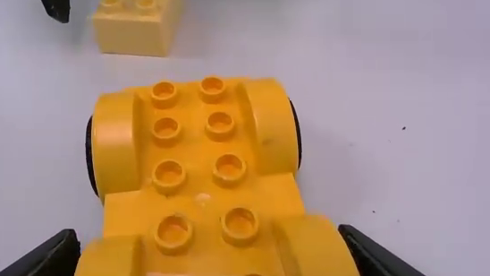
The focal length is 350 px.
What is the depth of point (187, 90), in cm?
11.6
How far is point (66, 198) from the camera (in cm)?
11.6
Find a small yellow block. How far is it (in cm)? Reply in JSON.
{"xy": [137, 15], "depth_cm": 15.4}
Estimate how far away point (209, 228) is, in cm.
8.4
